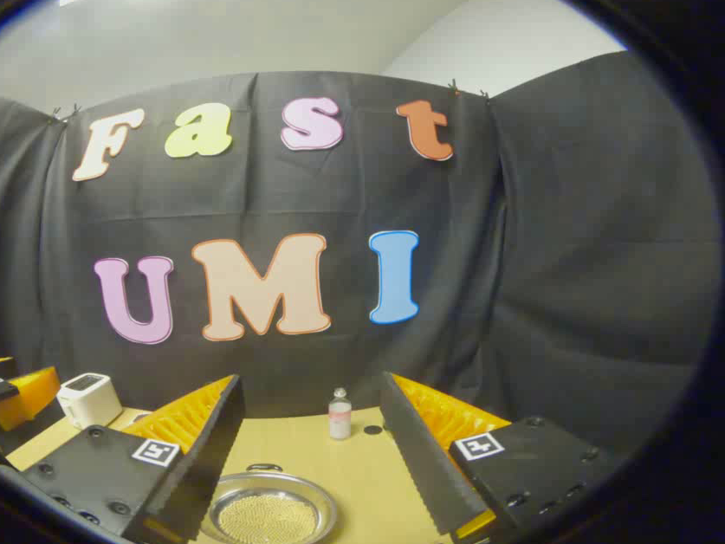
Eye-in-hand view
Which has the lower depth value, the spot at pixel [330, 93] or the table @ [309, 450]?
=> the table @ [309, 450]
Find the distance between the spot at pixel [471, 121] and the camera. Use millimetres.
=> 904 millimeters
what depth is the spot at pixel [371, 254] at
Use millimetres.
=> 832 millimeters
